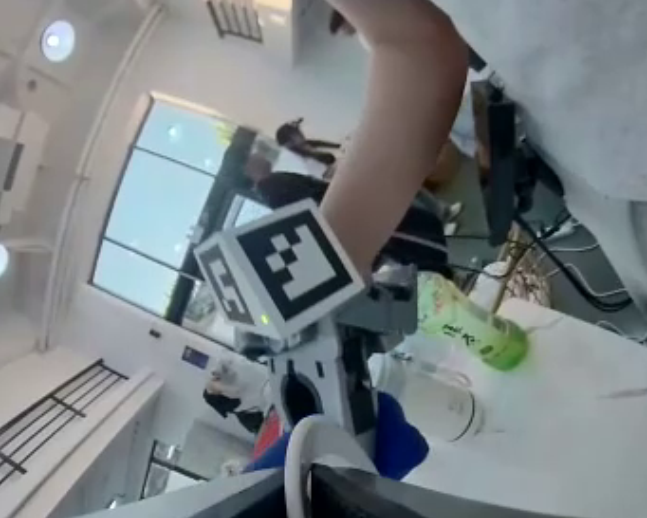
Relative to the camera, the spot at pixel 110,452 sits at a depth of 262.6 cm.
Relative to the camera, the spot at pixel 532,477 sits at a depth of 21.4 cm.
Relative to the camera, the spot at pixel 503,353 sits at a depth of 30.9 cm.
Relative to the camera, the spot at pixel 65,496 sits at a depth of 158.2 cm.
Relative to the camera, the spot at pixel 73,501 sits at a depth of 173.6 cm.
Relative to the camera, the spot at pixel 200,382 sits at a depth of 427.0 cm.
